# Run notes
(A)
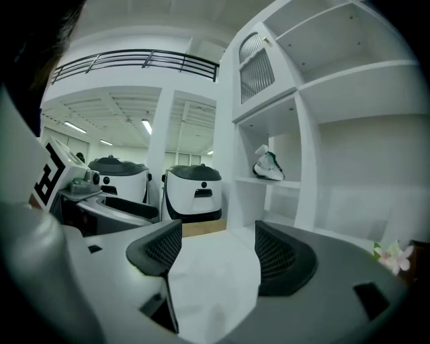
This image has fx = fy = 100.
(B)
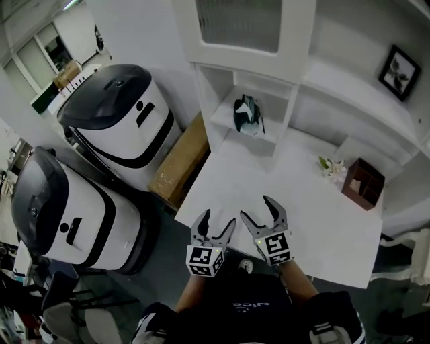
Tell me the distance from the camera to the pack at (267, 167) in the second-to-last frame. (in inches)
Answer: 10.1
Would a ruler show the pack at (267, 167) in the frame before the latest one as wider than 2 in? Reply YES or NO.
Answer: YES
